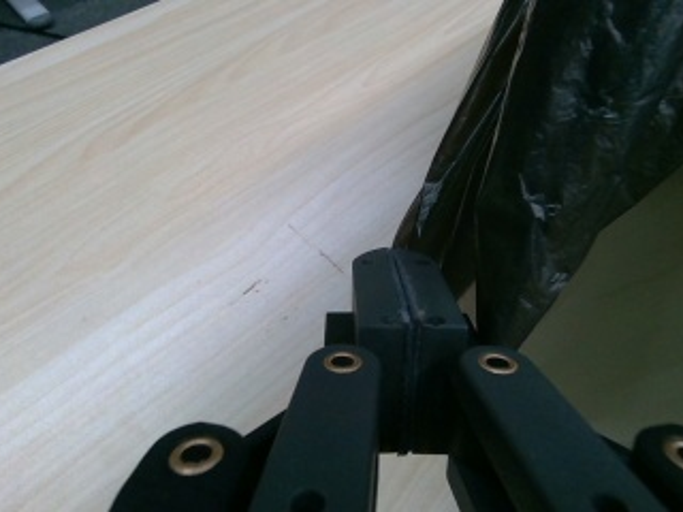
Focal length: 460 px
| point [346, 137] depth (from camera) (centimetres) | 31.6 |
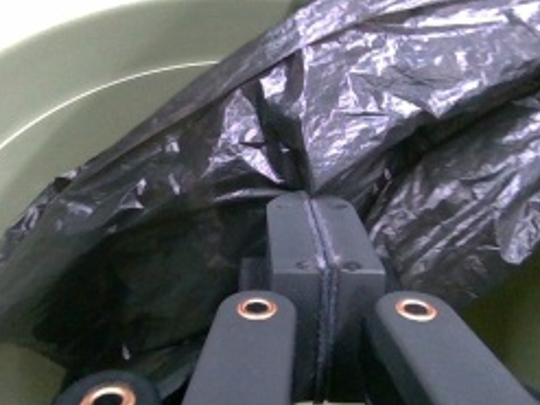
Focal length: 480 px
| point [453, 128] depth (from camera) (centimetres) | 11.2 |
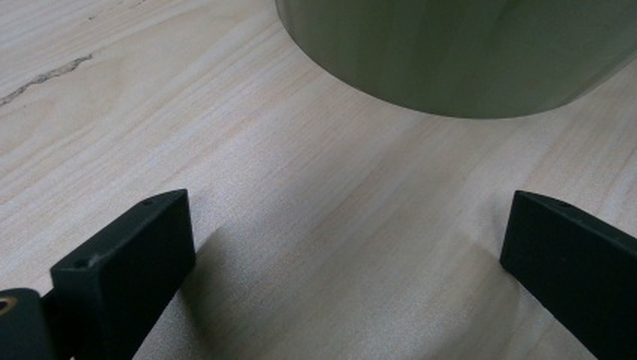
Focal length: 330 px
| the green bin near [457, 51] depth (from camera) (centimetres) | 9.3 |
